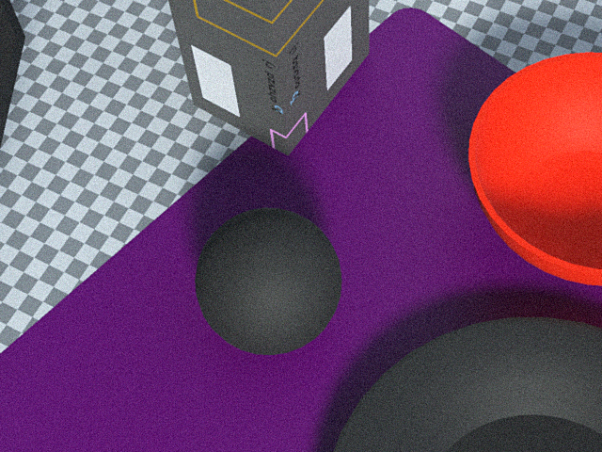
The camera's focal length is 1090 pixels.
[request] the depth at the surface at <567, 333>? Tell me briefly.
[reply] Depth: 0.489 metres.
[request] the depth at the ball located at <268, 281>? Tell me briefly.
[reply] Depth: 0.462 metres.
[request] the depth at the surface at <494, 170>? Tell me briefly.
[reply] Depth: 0.533 metres.
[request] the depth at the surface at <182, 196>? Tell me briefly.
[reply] Depth: 0.560 metres.
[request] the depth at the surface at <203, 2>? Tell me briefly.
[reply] Depth: 0.497 metres.
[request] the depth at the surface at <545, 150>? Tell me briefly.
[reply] Depth: 0.551 metres.
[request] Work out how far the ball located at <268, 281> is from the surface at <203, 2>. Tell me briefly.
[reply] The distance is about 0.134 metres.
